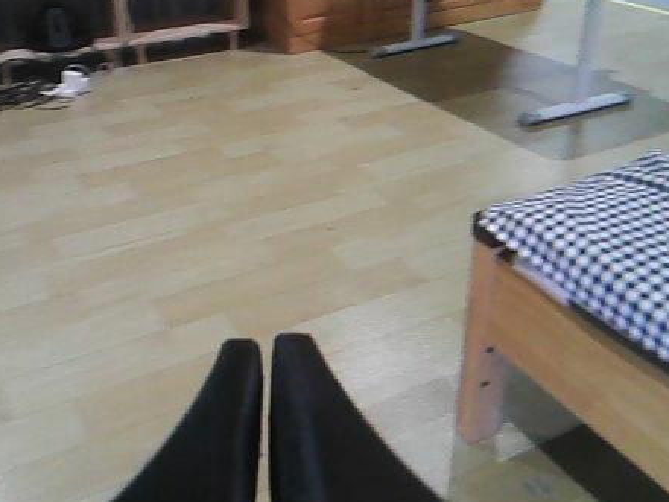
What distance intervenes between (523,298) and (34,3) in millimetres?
2922

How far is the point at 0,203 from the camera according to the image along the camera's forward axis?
2164mm

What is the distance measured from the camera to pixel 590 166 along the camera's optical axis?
2407 mm

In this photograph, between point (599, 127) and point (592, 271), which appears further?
point (599, 127)

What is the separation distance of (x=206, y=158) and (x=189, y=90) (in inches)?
27.94

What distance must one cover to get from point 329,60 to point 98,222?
1665 millimetres

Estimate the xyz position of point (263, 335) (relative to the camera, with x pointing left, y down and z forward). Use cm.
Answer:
(15.4, 18.4, 164.0)

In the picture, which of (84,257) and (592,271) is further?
(84,257)

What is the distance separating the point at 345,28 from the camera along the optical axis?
3.555m

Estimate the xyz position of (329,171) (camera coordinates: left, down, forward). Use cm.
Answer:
(1.6, -25.1, 236.3)

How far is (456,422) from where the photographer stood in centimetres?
140.9

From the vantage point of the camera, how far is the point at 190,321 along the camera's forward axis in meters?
1.679

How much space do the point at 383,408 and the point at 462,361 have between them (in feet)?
0.704

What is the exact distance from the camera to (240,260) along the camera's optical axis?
190.2cm

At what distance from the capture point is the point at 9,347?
1.591 metres

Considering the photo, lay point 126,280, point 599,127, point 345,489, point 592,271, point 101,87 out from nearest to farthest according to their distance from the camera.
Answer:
1. point 345,489
2. point 592,271
3. point 126,280
4. point 599,127
5. point 101,87

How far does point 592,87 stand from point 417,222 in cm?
141.3

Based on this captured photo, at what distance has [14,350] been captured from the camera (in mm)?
1581

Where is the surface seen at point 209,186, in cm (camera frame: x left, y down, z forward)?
(38.3, -19.7, 227.2)

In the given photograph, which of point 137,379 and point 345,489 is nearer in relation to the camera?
point 345,489

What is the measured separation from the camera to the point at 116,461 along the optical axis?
1.326m

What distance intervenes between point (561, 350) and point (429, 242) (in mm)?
898

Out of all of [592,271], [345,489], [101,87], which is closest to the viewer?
[345,489]
